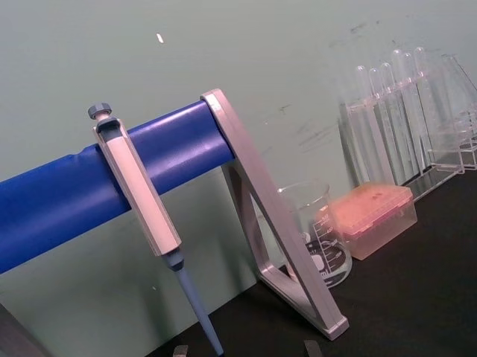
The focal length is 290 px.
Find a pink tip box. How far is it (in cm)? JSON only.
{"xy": [370, 215], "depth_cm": 40.0}
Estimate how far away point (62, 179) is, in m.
0.251
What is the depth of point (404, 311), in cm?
30.5
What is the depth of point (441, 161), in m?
0.524
